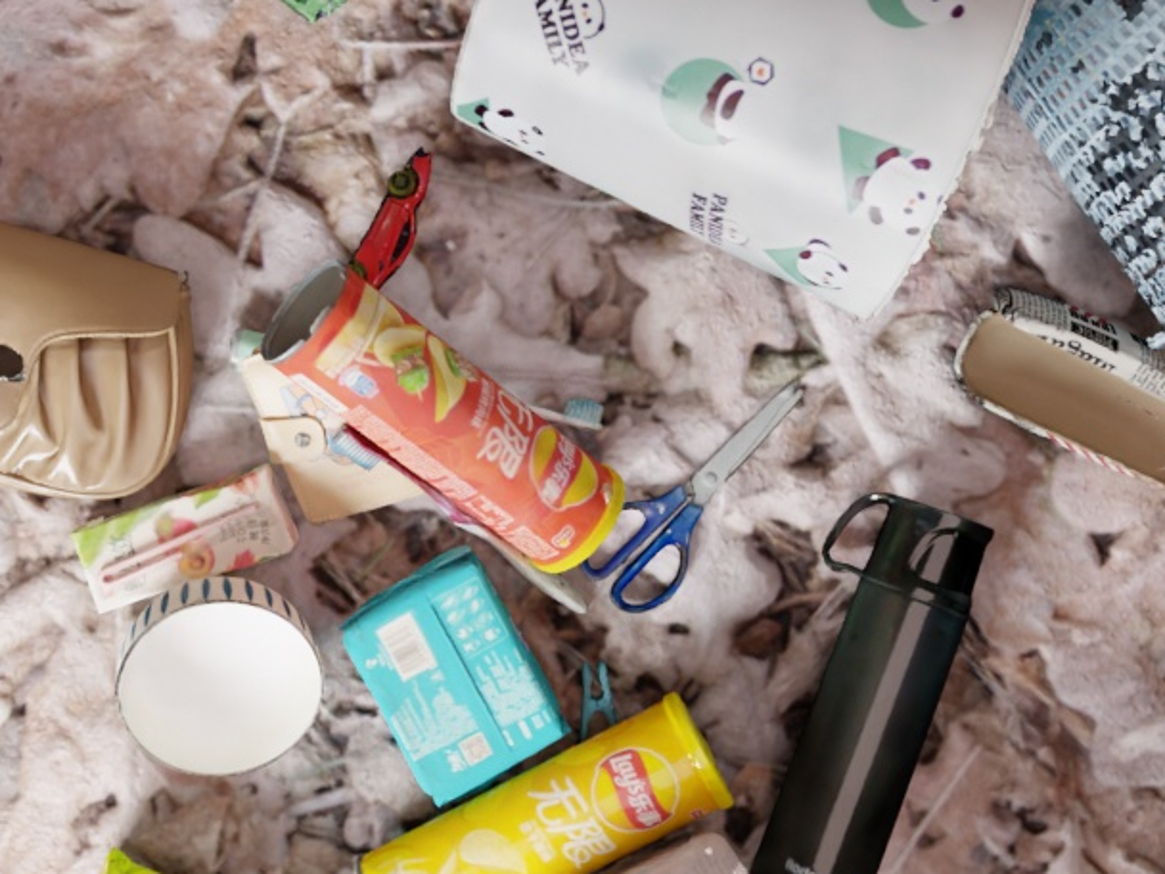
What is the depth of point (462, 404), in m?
0.939
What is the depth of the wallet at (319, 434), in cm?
101.8
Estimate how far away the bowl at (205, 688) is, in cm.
100.8
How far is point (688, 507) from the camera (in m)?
1.035
